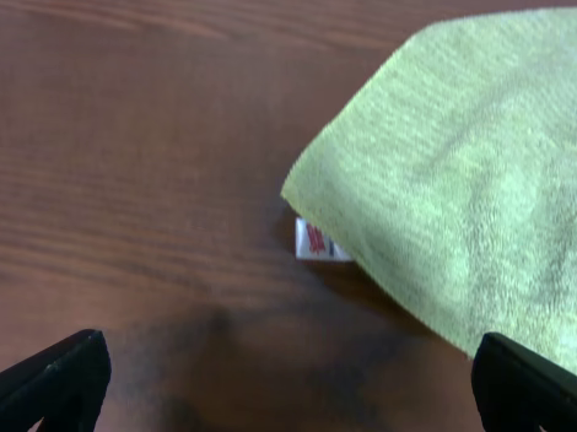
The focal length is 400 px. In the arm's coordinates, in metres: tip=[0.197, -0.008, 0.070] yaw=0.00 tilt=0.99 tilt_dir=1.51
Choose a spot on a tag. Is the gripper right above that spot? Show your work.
Tag: pixel (316, 247)
Spot straight below the gripper: (265, 391)
Offset right in the picture ≈ 0.024 m
Offset up in the picture ≈ 0.067 m
Picture right, in the arm's axes = (cos(yaw), sin(yaw)) = (cos(0.00), sin(0.00)) = (1.000, 0.000)
Picture up, in the arm's axes = (-sin(yaw), cos(yaw)) = (0.000, 1.000)
Move = offset right · picture right + offset up · picture up = 0.024 · (1.000, 0.000) + 0.067 · (0.000, 1.000) = (0.024, 0.067) m
New position = tip + move = (0.197, -0.008) + (0.024, 0.067) = (0.221, 0.059) m
Distance to move = √(0.024² + 0.067²) = 0.071 m
Lined up (within 0.02 m)? 0.071 ≥ 0.02, so no
